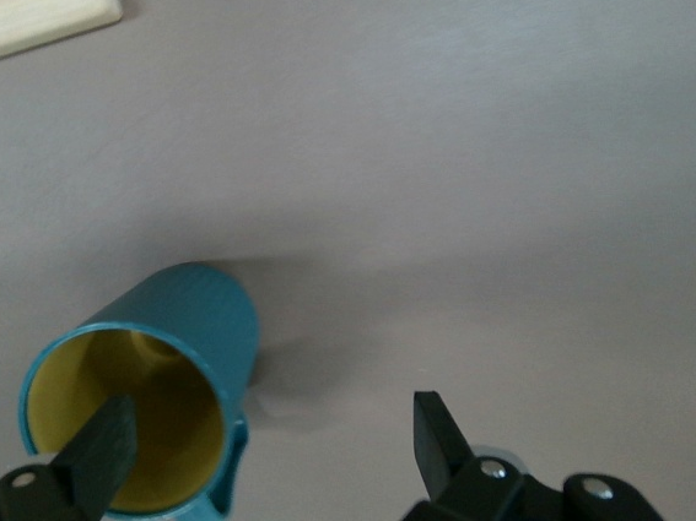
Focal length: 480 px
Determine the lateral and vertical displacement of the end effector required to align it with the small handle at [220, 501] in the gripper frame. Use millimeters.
left: 25 mm and down: 60 mm
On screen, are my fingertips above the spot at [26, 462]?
yes
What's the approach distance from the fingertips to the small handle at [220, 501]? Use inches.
1.2 in
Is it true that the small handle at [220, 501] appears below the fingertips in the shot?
yes
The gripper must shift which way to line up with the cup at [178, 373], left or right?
left
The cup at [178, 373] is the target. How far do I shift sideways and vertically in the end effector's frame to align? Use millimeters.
left: 58 mm and down: 30 mm
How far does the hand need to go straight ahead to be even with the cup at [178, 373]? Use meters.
0.092 m
